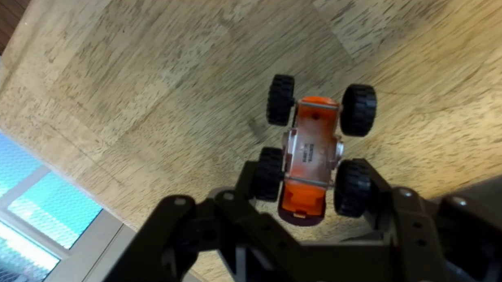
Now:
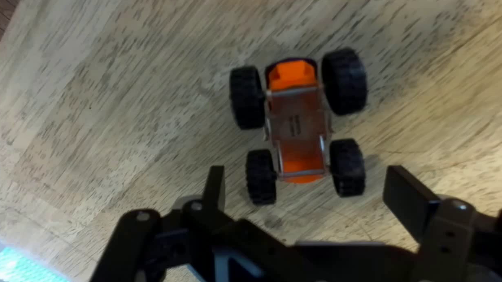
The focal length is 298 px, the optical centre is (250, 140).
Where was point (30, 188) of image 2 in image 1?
[65, 106]
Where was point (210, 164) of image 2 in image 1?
[224, 94]
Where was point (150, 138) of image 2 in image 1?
[173, 64]
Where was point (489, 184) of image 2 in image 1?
[473, 130]
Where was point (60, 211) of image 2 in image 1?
[90, 130]
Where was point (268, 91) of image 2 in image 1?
moved
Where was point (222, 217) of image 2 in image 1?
on the gripper
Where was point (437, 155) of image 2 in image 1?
[428, 98]
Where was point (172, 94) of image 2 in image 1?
[196, 23]
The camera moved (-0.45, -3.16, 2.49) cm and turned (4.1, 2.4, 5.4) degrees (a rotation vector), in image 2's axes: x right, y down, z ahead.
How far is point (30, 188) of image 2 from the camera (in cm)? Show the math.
Same point in image 1: (65, 106)
Lens distortion: small
Without the rotation = (65, 106) rotated by (-4.1, -2.4, -5.4) degrees = (46, 145)
Shift in y = 145 - 188 = -43 px
Pixels from centre = 145 - 140 = 5 px
Depth = (focal length * move down - pixels from centre * move ahead) / shift = (298 * (-3.16) - 5 * 2.49) / (-43) = (-941.68 - 12.45) / (-43) = -954.13 / (-43) = 22.2 cm
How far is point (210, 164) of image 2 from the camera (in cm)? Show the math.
Same point in image 1: (224, 94)
Lens distortion: small
Without the rotation = (224, 94) rotated by (-4.1, -2.4, -5.4) degrees = (208, 119)
Shift in y = 119 - 164 = -45 px
Pixels from centre = 119 - 140 = -21 px
Depth = (focal length * move down - pixels from centre * move ahead) / shift = (298 * (-3.16) - (-21) * 2.49) / (-45) = (-941.68 - (-52.29)) / (-45) = -889.39 / (-45) = 19.8 cm
